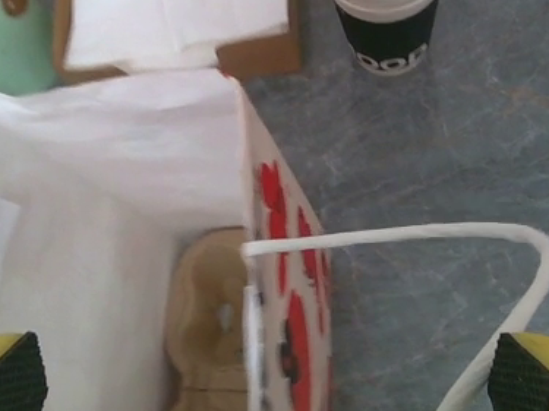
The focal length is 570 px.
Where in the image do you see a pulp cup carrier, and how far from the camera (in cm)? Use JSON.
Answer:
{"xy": [213, 353], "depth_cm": 39.0}

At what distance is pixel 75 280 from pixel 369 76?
0.948 feet

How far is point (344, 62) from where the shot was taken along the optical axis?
0.476m

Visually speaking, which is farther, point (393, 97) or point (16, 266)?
point (393, 97)

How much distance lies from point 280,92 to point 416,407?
26.0 cm

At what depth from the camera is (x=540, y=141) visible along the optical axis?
422mm

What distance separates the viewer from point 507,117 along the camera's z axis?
433mm

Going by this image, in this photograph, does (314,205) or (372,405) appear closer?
(372,405)

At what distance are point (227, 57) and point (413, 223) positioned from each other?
0.196 m

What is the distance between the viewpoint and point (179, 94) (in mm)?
204

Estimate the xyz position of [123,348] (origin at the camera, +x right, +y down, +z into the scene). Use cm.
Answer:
(-8.8, 8.3, 34.2)

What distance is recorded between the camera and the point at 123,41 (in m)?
0.474

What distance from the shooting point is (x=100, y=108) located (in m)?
0.218

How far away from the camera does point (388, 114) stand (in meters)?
0.454

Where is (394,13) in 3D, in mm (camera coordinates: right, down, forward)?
(78, -124, 361)

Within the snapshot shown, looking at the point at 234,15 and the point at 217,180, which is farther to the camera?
the point at 234,15

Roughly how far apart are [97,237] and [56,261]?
37 mm

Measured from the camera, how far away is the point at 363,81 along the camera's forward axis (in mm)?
468
